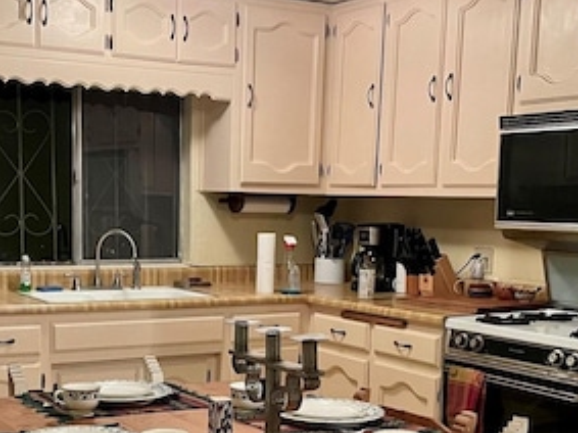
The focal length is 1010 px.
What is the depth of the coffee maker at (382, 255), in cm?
497.7
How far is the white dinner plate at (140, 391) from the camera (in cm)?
262.3
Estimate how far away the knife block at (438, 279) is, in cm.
467.2
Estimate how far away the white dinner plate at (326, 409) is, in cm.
238.3
